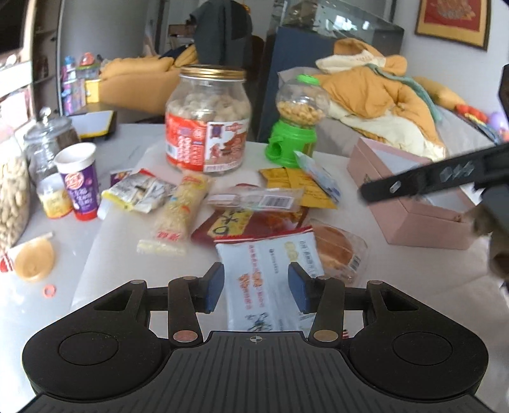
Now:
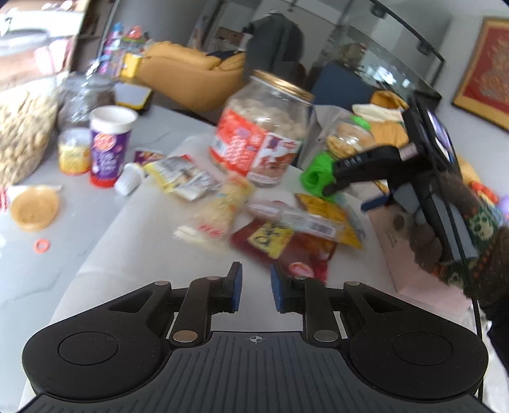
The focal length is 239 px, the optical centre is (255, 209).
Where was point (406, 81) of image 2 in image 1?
[366, 23]
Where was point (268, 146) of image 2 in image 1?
[212, 136]
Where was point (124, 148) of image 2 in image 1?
[95, 179]
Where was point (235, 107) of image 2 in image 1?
[174, 108]
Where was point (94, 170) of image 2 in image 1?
[76, 207]
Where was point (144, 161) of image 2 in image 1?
[120, 182]
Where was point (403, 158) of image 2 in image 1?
moved
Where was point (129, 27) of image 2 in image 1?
[80, 56]
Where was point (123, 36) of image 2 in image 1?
[77, 66]
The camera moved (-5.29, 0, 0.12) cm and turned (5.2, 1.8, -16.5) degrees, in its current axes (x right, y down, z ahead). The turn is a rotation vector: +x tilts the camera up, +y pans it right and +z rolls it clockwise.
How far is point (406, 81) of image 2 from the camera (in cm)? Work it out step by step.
In image 1: (366, 23)
Lens distortion: too large to triangulate
Depth ≈ 146.3 cm
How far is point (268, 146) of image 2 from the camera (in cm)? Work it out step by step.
In image 1: (212, 136)
Lens distortion: small
Corrected for the turn = (212, 136) rotated by (-5.2, -1.8, 16.5) degrees = (225, 149)
Parallax in x = 225 - 268 = -43 px
Pixels from centre = 225 - 255 = -30 px
Depth = (focal length · move right - pixels from centre · move ahead) / parallax = (239 · (-5.29) - (-30) · 0.12) / (-43) = (-1264.31 - (-3.6)) / (-43) = -1260.71 / (-43) = 29.3 cm
